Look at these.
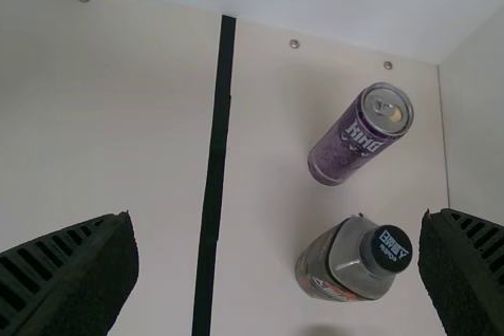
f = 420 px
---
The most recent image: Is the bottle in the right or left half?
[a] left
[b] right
b

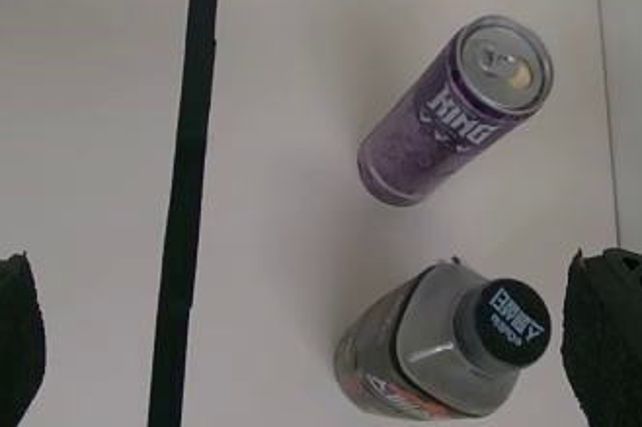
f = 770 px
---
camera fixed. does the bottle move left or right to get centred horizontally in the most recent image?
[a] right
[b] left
b

